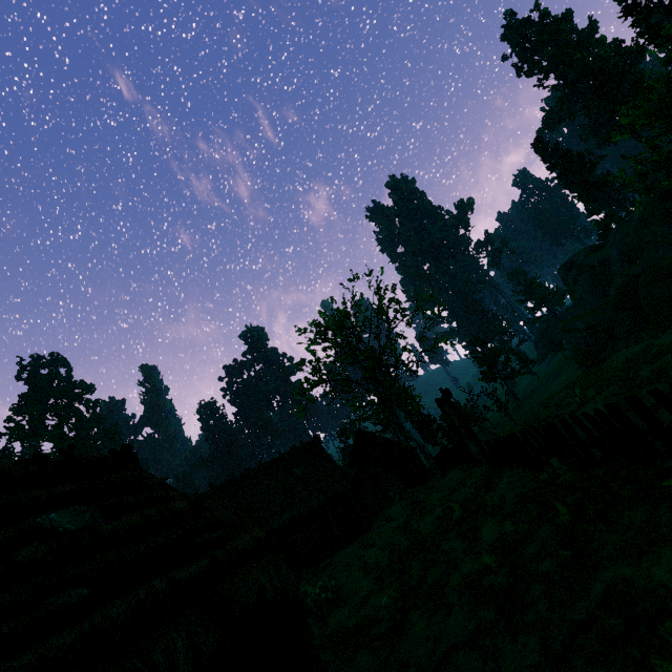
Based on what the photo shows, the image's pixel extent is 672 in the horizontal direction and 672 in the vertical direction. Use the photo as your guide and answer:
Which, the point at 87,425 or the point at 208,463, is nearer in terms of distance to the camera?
the point at 87,425

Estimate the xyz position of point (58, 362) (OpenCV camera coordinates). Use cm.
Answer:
(-5879, 567, 7112)

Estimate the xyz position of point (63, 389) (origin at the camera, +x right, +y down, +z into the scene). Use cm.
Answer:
(-5337, 1039, 6581)

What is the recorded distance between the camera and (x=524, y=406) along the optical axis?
44.6 meters

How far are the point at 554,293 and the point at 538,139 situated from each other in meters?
29.7

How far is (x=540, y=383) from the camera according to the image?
47062 millimetres

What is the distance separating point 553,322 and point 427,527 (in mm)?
70490

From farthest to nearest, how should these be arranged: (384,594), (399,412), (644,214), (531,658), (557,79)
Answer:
(557,79), (644,214), (399,412), (384,594), (531,658)

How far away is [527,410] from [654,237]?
68.5 feet

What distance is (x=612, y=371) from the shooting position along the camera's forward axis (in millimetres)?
21469

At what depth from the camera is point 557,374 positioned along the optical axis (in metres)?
45.0

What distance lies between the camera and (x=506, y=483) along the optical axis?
38.2 feet

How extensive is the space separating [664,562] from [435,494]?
12.9m

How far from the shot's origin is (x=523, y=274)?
65.5 m

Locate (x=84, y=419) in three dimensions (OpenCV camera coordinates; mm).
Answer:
(-48695, 16164, 65062)

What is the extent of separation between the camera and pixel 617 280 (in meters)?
29.8

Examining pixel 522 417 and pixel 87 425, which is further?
pixel 87 425

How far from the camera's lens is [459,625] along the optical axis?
7410 millimetres

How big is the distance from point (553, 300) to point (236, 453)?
74899mm

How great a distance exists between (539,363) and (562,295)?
1759 centimetres

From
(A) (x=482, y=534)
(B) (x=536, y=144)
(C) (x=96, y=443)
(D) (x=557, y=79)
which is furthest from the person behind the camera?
(C) (x=96, y=443)

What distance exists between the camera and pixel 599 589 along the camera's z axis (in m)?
5.25

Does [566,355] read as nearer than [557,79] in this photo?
Yes
